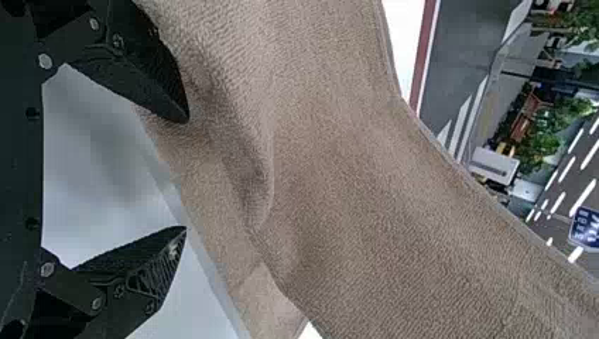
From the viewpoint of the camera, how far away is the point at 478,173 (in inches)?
264.01

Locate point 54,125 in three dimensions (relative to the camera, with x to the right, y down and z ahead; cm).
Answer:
(-11.3, -2.0, 14.0)

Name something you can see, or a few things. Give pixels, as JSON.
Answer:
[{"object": "towel", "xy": [368, 184]}]

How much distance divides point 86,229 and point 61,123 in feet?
0.202

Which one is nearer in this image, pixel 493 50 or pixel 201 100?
pixel 201 100

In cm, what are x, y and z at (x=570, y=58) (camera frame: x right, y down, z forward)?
(632.5, -256.9, 709.5)

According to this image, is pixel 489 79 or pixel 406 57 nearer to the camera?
pixel 406 57

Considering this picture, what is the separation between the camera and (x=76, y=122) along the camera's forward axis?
0.146m

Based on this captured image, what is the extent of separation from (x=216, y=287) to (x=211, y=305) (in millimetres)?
20

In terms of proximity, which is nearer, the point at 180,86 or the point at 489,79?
the point at 180,86

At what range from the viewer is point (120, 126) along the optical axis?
163mm

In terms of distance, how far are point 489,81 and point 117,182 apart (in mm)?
6636

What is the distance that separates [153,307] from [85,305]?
0.044 meters

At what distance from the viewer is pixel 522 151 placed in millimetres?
8473

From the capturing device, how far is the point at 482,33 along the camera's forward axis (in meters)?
4.099

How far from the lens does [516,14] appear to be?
547.3 cm

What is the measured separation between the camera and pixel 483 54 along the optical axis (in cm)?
459.3

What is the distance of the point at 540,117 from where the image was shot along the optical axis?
9.051 meters
